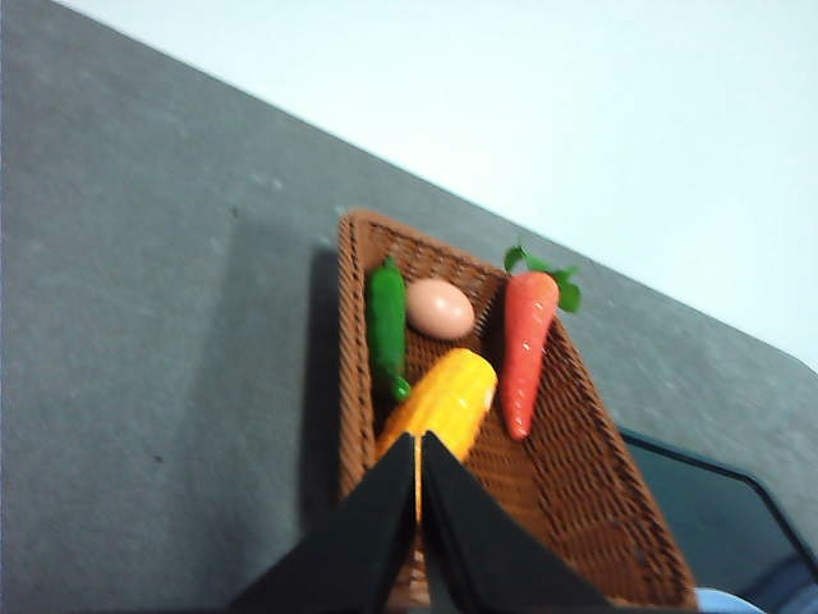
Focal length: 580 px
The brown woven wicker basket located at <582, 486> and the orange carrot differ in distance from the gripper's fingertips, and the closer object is the brown woven wicker basket.
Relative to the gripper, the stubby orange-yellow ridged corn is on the right.
